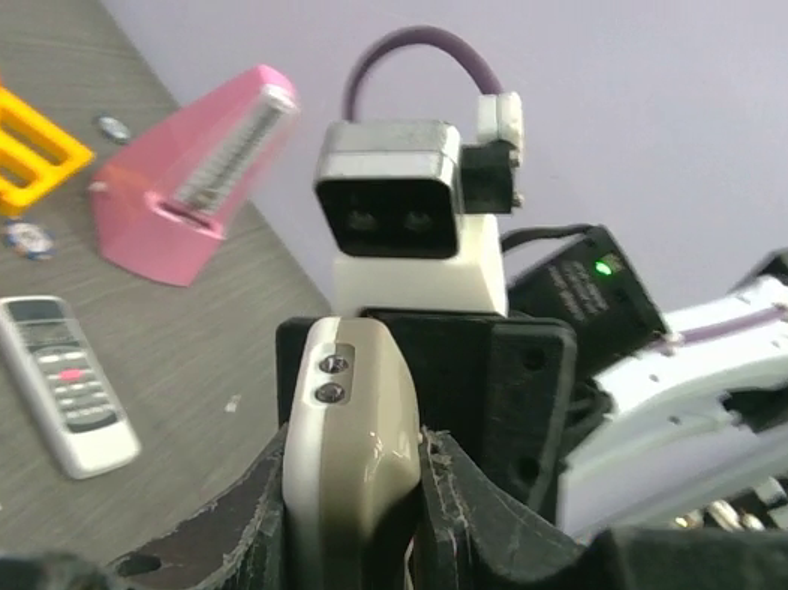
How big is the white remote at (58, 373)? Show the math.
Actual span ≈ 13.5 cm
Opposite edges: (19, 296), (108, 471)
Apparent span = √((108 − 19)² + (471 − 296)²) = 196 px
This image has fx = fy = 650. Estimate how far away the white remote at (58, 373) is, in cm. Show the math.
Distance from the camera = focal length × actual span / apparent span = 650 × 13.5 / 196 = 44.8 cm
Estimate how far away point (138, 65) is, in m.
0.782
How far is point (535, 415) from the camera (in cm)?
19.3
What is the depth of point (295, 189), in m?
0.830
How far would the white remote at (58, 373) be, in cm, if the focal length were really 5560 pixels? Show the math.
Distance from the camera = focal length × actual span / apparent span = 5560 × 13.5 / 196 = 383.0 cm
